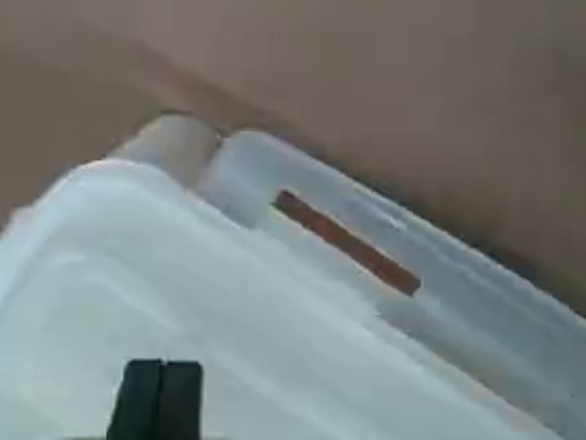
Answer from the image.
Operator: Distance of the point at 211,211 from the lens?
Robot: 17.5 cm
Operator: What's the range from the camera to the point at 564,222?
Robot: 29.7 cm
Operator: At which pixel can you see the lid, and how far away, in cm?
Robot: 374,361, 17.6 cm
